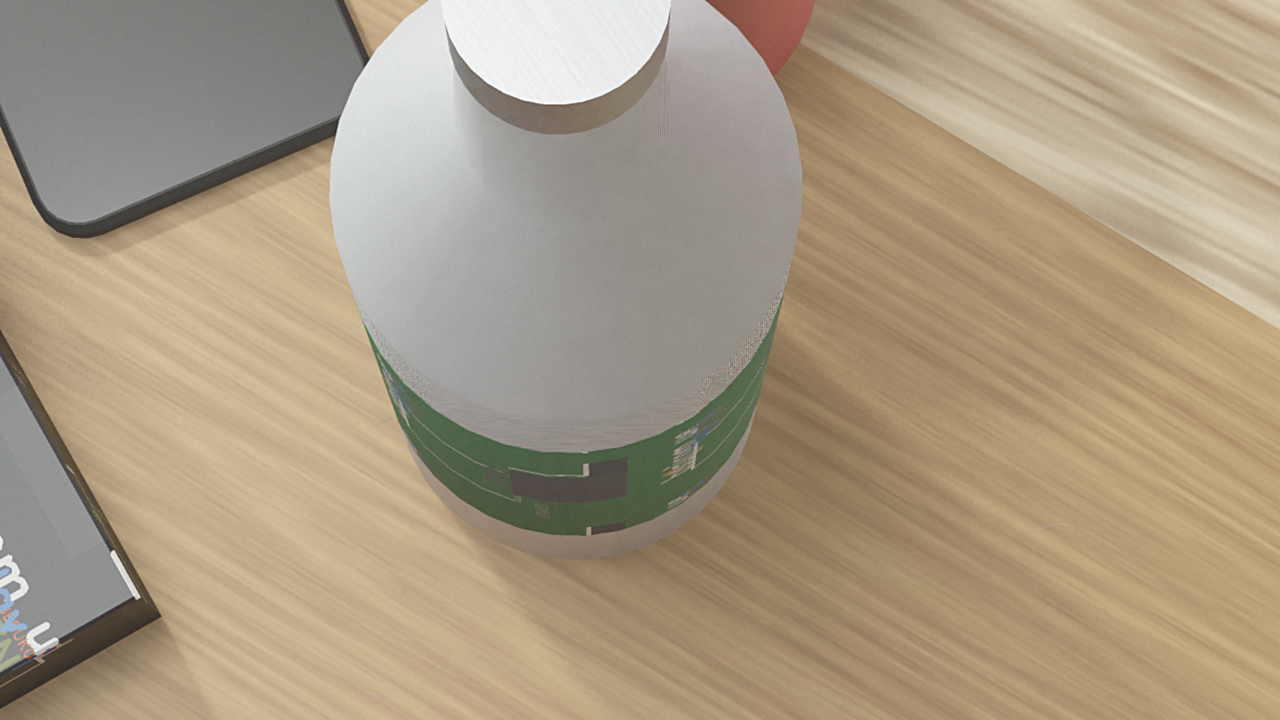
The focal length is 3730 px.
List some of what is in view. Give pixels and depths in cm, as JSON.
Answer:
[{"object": "bottle", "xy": [569, 257], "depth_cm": 55.5}]

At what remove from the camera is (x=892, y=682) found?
0.772 meters

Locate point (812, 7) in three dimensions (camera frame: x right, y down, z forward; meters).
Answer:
(0.036, -0.074, 0.787)

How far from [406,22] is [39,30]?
20.6 centimetres

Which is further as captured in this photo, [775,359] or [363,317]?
[775,359]

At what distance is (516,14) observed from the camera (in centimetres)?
48.5

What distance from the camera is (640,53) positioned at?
0.484 metres

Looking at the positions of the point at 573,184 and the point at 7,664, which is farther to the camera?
the point at 7,664

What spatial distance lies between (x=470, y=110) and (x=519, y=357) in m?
0.073

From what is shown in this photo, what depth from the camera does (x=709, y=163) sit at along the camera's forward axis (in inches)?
22.17

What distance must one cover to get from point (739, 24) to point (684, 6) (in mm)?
136

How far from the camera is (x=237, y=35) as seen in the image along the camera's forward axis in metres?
0.786

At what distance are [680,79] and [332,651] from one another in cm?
24.9

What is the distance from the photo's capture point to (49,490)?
739mm

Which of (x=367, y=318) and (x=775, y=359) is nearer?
(x=367, y=318)

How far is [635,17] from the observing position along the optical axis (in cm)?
48.5

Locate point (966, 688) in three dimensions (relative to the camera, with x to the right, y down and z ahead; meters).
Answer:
(0.068, 0.068, 0.772)

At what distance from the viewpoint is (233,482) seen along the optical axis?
0.778 m
